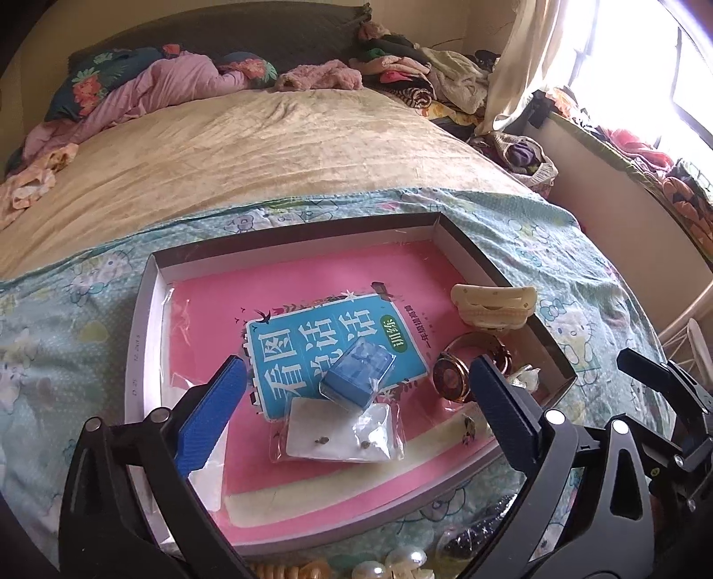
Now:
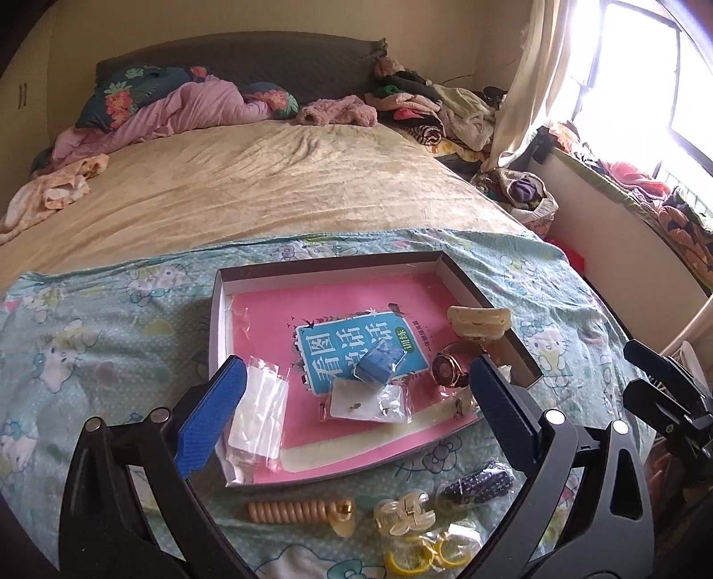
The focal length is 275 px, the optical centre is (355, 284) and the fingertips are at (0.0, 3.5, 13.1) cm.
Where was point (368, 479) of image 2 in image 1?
[343, 537]
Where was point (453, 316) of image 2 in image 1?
[460, 298]
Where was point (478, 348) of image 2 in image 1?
[492, 341]
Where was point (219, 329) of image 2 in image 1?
[149, 331]
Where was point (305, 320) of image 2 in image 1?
[259, 311]
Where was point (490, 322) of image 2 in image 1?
[509, 306]
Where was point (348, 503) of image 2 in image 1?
[314, 571]
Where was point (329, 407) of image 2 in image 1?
[285, 441]
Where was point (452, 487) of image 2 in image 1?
[458, 539]
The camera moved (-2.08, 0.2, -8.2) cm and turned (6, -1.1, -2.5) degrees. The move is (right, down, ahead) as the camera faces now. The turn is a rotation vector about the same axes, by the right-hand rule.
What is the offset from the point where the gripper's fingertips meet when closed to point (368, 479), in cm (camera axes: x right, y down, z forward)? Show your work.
Match in image 1: (343, 537)
Lens distortion: too large to triangulate
Depth: about 17.1 cm
Right of the camera: about 1.0 cm
Down from the camera: about 14.9 cm
Offset = (right, down, depth) - fingertips = (1.0, 14.9, 17.1) - (0.0, 3.5, 13.1) = (1.0, 11.4, 4.0) cm
Between the fingers? no
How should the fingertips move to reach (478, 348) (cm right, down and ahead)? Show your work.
Match in image 1: (492, 341)
Lens distortion: noticeable, but triangulation still works here
With the camera's turn undone = (492, 341) rotated by (-6, 1.1, 2.5) degrees = (499, 379)
Disparity in y = 379 - 348 = 31 px
Pixels from centre = 379 - 284 = 95 px
Depth = (focal length * move down - pixels from centre * move ahead) / disparity = (275 * 0.2 - 95 * (-8.2)) / 31 = (55 - (-779)) / 31 = 834 / 31 = 26.9 cm
Right of the camera: about 13.2 cm
Down from the camera: about 7.0 cm
Offset = (right, down, depth) - fingertips = (13.2, 7.0, 26.9) - (0.0, 3.5, 13.1) = (13.2, 3.5, 13.8) cm
Between the fingers? no
